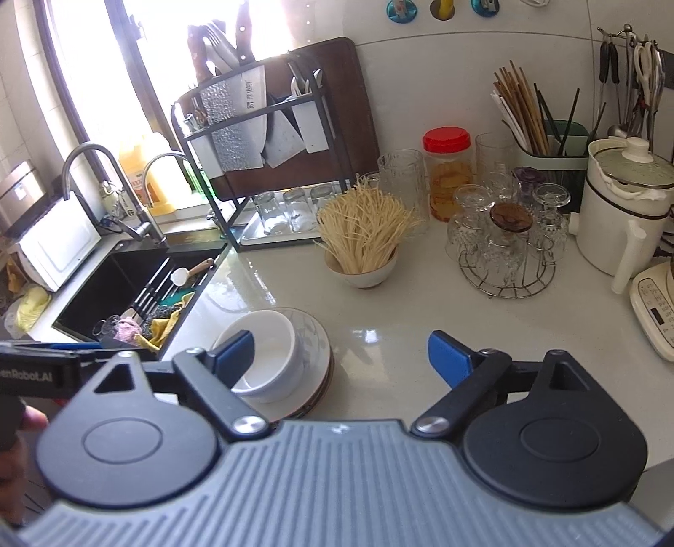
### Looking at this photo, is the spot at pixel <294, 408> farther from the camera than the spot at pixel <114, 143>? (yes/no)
No.

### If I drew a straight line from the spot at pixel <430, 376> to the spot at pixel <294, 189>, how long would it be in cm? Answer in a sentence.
The distance of the spot at pixel <430, 376> from the spot at pixel <294, 189> is about 47.9 cm.

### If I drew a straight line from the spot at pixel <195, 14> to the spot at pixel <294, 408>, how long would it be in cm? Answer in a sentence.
As the crow flies, the spot at pixel <195, 14> to the spot at pixel <294, 408> is 86.4 cm.

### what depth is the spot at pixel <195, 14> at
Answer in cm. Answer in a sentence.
The scene depth at the spot at pixel <195, 14> is 53.0 cm.

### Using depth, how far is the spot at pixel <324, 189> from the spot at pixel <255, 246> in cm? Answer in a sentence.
The spot at pixel <255, 246> lies at a distance from the spot at pixel <324, 189> of about 20.1 cm.

